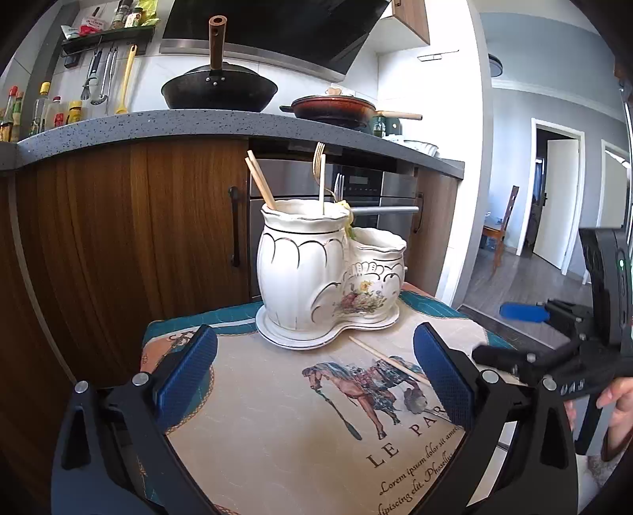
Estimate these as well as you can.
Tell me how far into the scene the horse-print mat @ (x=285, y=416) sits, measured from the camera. About 17.7cm
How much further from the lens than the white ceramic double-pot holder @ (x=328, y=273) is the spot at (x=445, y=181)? About 69.6cm
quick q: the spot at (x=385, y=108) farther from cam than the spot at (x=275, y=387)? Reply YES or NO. YES
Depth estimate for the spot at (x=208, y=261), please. About 42.7cm
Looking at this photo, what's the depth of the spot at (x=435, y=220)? About 93.6cm
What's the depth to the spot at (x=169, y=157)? About 32.2cm
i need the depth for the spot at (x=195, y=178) About 36.2cm
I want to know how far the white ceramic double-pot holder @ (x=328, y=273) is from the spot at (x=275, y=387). About 11.9cm
